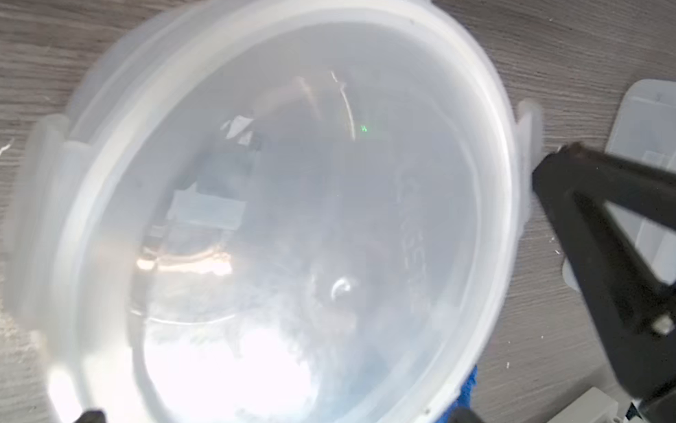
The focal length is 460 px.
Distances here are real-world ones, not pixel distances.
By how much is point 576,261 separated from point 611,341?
2.5 centimetres

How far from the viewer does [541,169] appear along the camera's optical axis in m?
0.18

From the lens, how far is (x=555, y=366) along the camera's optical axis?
477 mm

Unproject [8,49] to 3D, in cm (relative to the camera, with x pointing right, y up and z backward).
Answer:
(-11.0, 5.1, -13.5)

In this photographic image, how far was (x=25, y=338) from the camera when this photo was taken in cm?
17.3

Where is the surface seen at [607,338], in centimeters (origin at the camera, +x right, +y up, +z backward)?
(8.6, -3.8, -17.1)

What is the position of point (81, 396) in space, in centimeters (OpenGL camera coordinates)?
(-6.2, -4.2, -10.6)

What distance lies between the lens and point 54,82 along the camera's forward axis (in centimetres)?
14.7

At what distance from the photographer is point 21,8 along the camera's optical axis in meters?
0.13

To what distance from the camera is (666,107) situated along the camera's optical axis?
0.35m

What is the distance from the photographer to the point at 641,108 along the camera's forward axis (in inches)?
14.38

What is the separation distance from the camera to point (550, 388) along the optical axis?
488mm

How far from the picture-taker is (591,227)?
6.87 inches
